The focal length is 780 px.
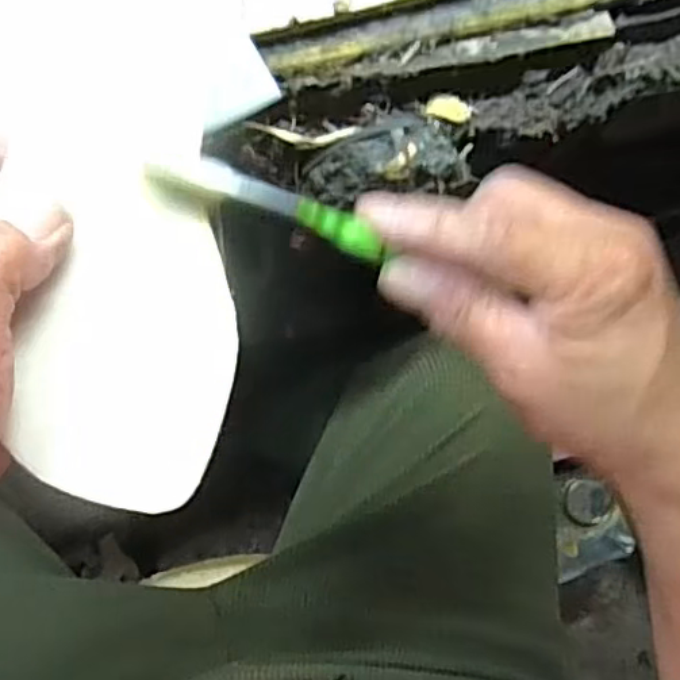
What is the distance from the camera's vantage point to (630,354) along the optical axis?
0.904 feet

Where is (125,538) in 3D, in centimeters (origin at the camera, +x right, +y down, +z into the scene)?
(-27.8, 25.7, 96.0)

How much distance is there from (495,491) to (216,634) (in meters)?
0.208

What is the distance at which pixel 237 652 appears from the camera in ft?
1.581

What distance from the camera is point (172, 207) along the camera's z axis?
0.914 ft

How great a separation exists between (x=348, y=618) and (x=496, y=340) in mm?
270

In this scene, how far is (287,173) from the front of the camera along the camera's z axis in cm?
40.8

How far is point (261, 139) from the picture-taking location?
0.393m

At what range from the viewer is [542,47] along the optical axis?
41.1 centimetres

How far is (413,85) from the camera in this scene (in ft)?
1.308

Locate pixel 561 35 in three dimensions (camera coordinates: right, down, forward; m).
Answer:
(0.105, -0.146, 0.412)

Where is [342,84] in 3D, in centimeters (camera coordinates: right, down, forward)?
(-0.1, -11.8, 38.4)

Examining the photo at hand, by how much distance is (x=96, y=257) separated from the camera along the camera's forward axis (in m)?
0.270

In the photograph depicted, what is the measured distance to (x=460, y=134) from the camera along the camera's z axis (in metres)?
0.426

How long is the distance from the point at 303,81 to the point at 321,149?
0.036 metres
